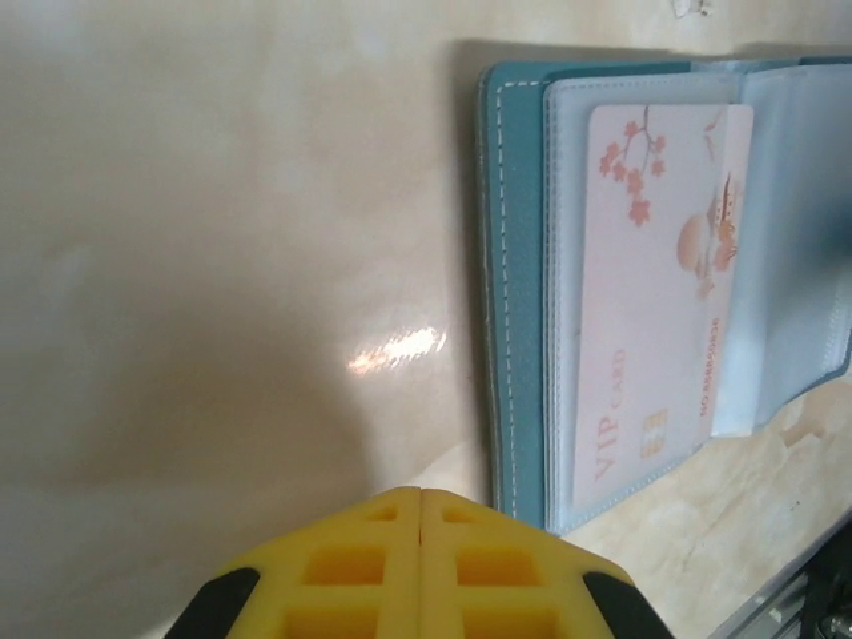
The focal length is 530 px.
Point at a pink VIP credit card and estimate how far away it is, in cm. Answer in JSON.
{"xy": [667, 163], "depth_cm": 10.6}
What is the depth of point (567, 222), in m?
0.097
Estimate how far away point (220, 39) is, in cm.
7.0
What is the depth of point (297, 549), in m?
0.069
